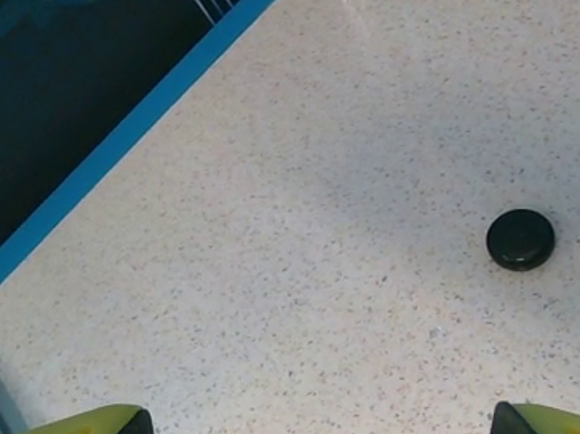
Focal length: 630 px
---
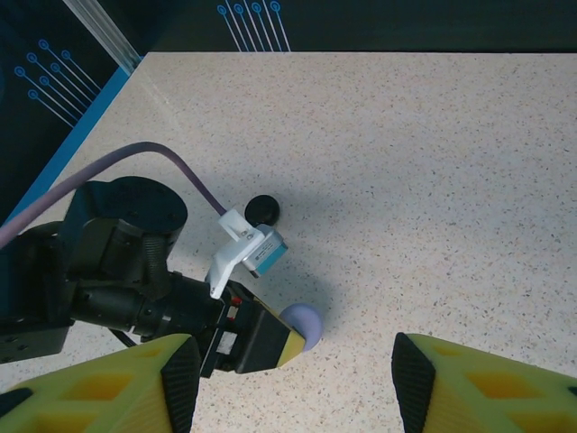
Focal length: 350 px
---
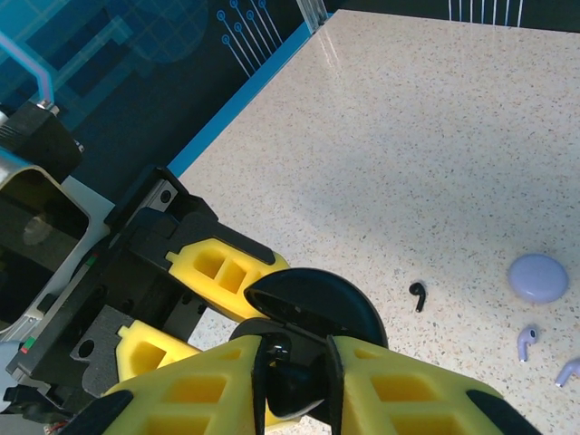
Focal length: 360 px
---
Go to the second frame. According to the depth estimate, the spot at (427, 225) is 41.5 cm from the camera.
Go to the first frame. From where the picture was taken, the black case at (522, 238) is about 44.9 cm away.
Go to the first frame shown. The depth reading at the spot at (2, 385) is 62.8 cm.
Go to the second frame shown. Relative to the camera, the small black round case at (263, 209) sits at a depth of 47.5 cm.
